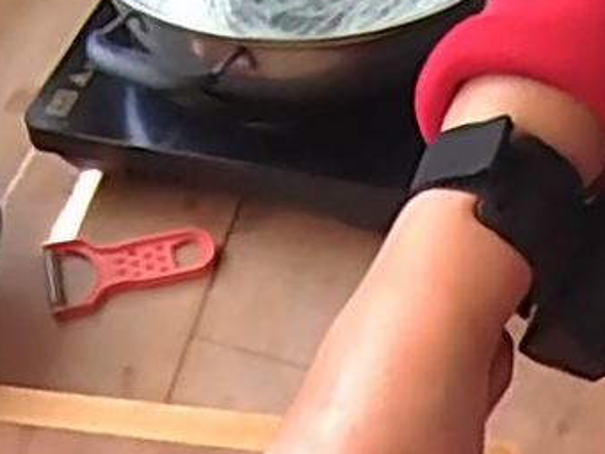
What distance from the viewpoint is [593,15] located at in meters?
0.386

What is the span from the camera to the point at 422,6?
0.716m

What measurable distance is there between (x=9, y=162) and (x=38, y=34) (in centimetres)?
11.6

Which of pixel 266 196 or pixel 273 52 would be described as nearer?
pixel 273 52

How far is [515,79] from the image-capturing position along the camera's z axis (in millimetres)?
391

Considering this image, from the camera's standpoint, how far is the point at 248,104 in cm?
68.0

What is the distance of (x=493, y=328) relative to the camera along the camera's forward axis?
14.71 inches

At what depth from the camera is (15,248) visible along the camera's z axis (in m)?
0.712

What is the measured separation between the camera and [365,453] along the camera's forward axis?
35.4cm

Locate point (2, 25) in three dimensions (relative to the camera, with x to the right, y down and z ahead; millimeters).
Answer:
(-219, -147, 836)

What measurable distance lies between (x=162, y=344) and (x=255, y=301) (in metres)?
0.059

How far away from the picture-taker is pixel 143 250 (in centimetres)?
69.5

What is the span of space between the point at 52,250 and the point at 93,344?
70 millimetres

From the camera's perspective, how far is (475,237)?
0.376 metres

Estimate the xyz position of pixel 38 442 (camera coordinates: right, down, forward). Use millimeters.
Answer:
(-130, 105, 571)

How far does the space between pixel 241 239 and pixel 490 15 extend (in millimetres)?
331

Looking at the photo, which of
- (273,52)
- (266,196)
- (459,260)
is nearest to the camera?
(459,260)

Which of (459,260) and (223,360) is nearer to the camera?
(459,260)

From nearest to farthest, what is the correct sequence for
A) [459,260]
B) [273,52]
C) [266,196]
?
1. [459,260]
2. [273,52]
3. [266,196]

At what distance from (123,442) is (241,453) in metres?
0.058

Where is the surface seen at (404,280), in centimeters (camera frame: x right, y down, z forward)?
(3.3, 1.7, 38.0)

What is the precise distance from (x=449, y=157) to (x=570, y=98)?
4.5cm
